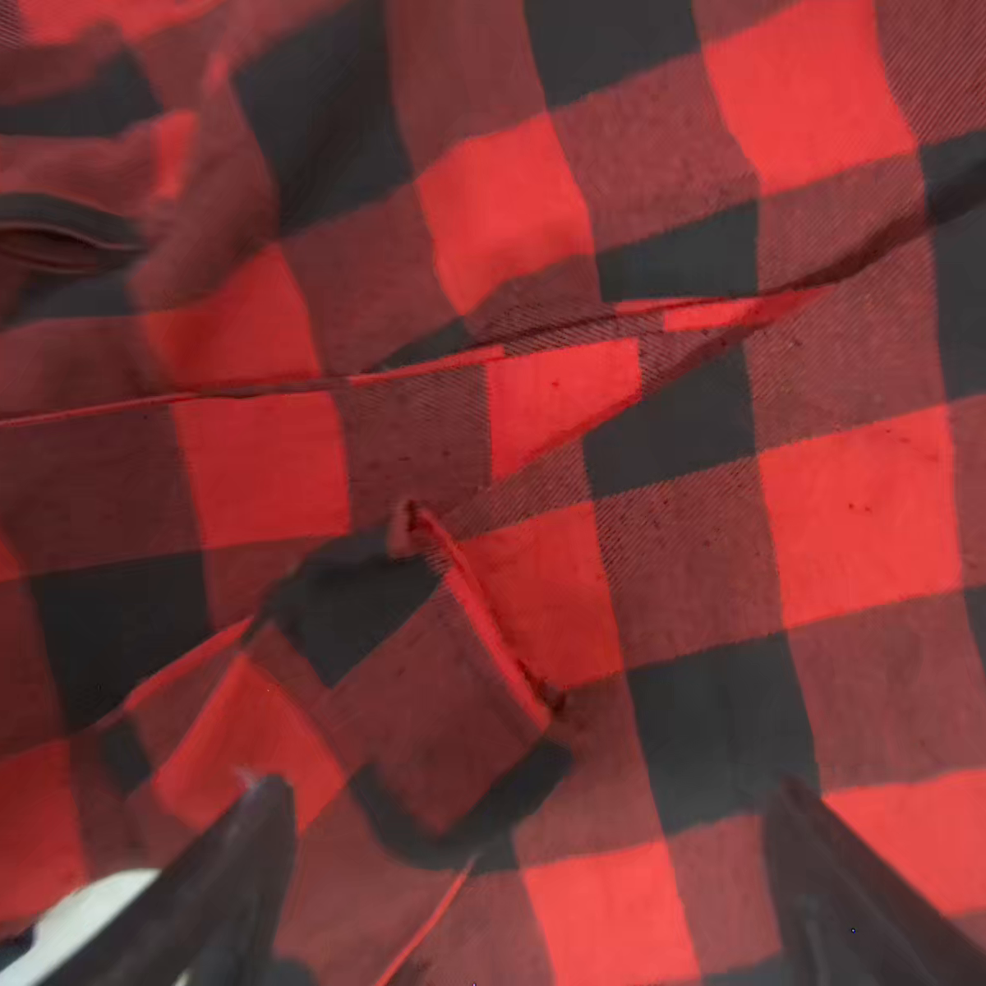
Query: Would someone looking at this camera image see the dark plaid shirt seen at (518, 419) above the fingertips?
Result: Yes.
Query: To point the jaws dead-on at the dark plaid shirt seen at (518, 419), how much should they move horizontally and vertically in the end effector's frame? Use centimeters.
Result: Right by 0.1 centimetres; up by 4.3 centimetres.
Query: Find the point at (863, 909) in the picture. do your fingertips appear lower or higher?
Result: Higher.
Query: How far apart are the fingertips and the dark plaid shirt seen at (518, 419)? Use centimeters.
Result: About 7.7 centimetres.
